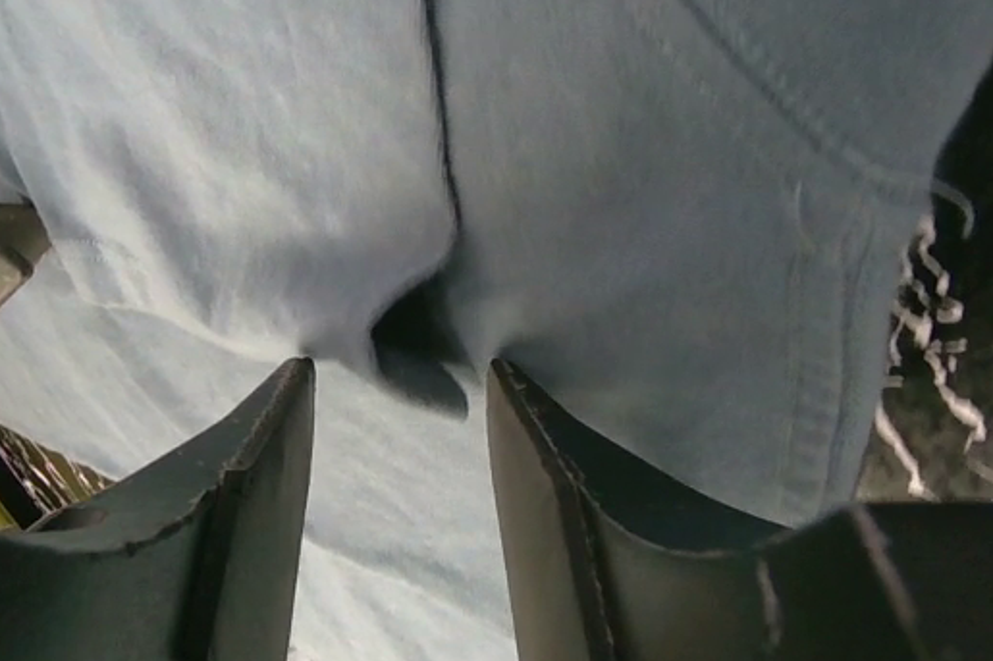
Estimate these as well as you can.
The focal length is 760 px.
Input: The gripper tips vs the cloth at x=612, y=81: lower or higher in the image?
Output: The gripper tips are lower in the image.
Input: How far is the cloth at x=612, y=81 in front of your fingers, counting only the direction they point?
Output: It's 0.2 inches.
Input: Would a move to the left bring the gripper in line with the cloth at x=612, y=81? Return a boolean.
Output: false
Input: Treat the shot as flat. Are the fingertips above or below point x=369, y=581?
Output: The fingertips appear above point x=369, y=581 in the shot.
